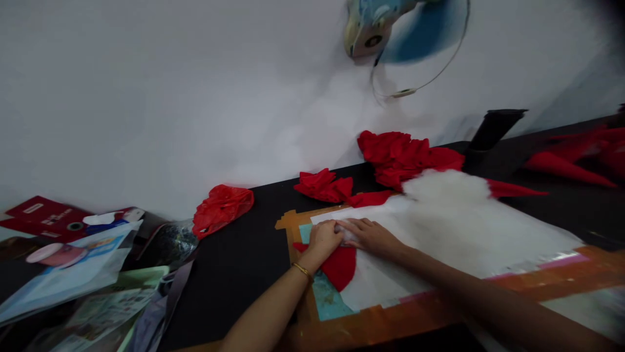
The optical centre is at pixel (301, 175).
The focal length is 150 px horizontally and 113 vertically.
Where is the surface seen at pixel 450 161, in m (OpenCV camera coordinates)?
(0.502, -0.063, 0.517)

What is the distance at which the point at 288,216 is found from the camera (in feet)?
1.721

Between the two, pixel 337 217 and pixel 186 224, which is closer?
pixel 337 217

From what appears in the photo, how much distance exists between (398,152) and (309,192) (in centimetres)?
36.5

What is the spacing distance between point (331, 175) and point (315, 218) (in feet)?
0.745

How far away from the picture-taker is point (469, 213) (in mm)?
358

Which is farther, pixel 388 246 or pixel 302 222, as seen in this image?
pixel 302 222

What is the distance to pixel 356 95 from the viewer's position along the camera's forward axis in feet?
1.601

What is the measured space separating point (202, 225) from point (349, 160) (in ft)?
2.185

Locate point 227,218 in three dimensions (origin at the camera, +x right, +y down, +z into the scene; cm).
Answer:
(-26.8, 20.5, 54.8)

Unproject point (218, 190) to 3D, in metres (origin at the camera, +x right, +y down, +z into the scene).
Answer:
(-0.338, 0.077, 0.616)

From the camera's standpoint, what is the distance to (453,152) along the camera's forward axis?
554 millimetres

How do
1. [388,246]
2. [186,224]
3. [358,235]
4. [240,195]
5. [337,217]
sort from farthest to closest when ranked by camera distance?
[186,224] > [240,195] > [337,217] > [358,235] > [388,246]

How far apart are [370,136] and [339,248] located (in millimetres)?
497

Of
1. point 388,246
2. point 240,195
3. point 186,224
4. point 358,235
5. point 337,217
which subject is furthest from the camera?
point 186,224

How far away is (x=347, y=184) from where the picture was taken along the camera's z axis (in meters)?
0.557

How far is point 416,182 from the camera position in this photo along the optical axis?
0.441 metres

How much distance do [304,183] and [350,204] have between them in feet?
0.598

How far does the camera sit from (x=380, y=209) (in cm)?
46.6

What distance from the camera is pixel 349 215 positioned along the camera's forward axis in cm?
47.1

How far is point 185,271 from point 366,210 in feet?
1.809

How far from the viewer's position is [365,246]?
36.1 centimetres

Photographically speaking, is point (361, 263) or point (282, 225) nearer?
point (361, 263)
